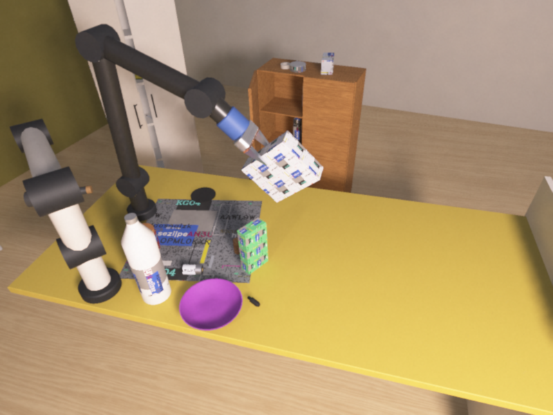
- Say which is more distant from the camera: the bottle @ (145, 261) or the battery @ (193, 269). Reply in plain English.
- Farther: the battery
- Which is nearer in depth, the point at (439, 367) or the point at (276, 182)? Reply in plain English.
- The point at (439, 367) is closer to the camera.
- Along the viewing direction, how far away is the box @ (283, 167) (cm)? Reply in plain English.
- Close to 112.1 cm.
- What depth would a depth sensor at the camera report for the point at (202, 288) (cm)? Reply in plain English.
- Approximately 116.2 cm.
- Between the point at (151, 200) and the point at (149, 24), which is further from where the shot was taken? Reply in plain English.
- Looks like the point at (149, 24).
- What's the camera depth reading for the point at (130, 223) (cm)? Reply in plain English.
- Looks like 98.1 cm.
